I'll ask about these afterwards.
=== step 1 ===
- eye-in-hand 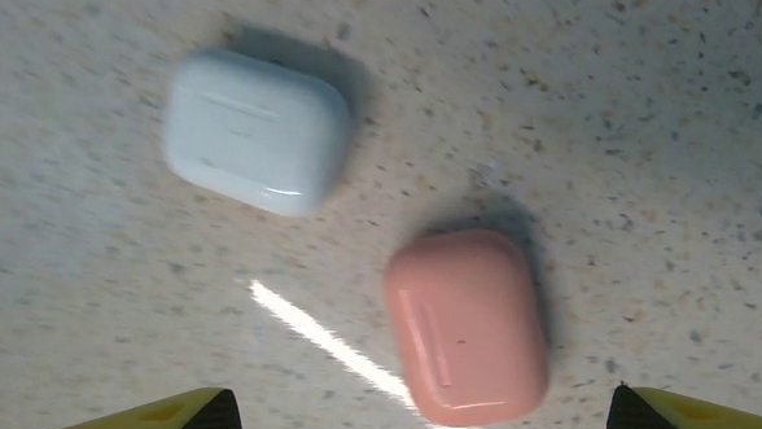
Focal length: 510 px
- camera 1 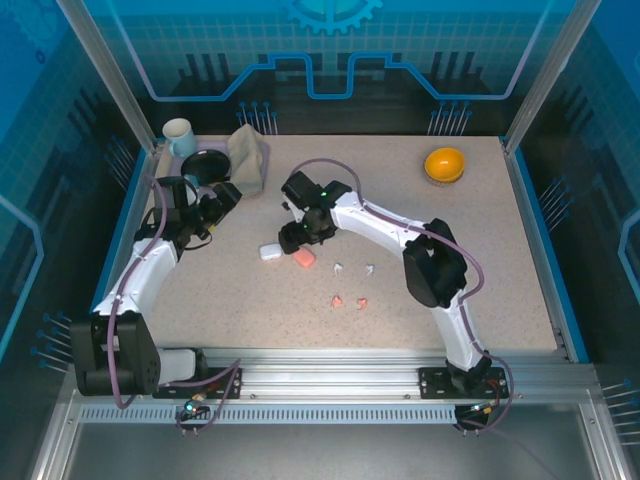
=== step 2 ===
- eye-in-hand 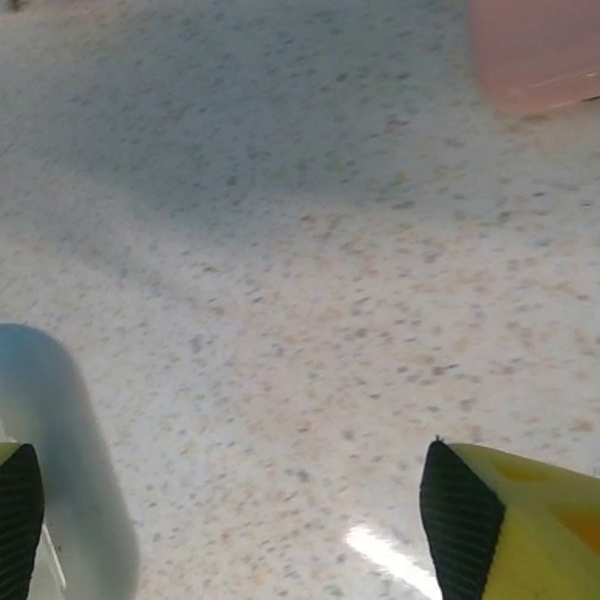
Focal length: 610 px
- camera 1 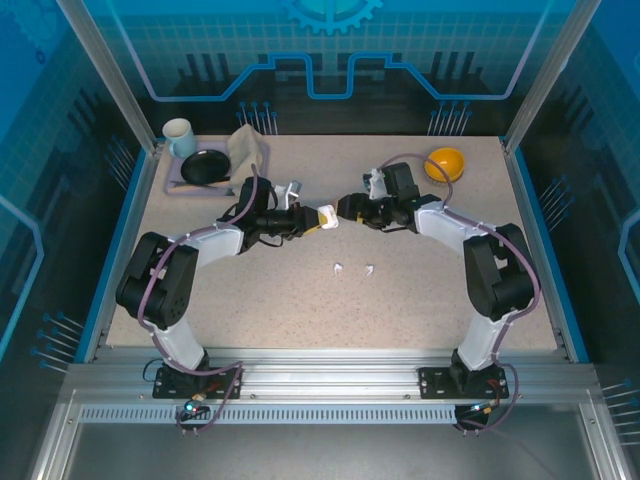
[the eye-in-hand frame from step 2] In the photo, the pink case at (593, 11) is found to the right of the gripper.
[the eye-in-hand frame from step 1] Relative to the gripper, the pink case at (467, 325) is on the right.
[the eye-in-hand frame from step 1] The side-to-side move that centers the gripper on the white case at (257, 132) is 0.05 meters left.
